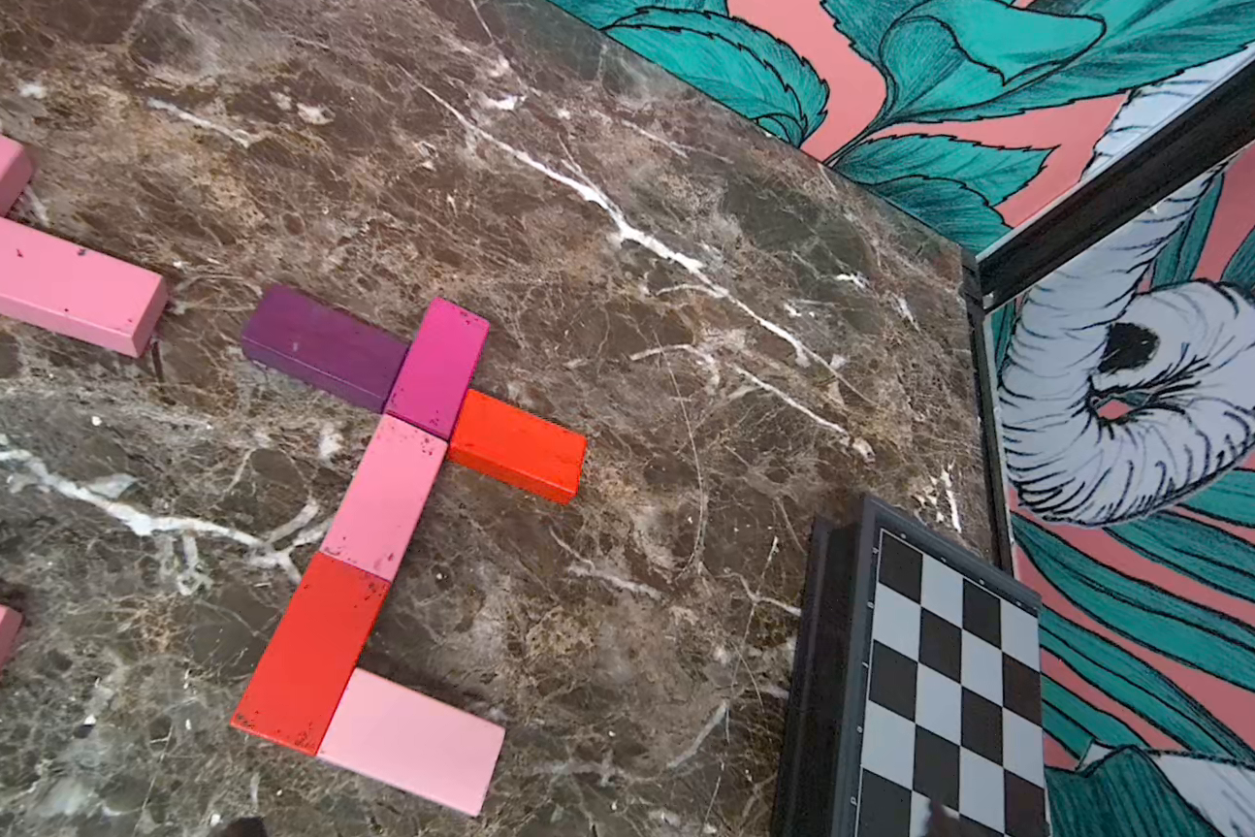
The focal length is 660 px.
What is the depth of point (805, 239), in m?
0.454
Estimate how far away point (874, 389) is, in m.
0.430
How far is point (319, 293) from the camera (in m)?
0.294
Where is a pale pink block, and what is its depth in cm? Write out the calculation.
Location: (408, 740)
Edges: (336, 712), (491, 774)
Apparent size = √((491 − 336)² + (774 − 712)²) = 167 px
Real size ≈ 6.0 cm
Depth = focal length × real size / apparent size = 660 × 6.0 / 167 = 23.7 cm
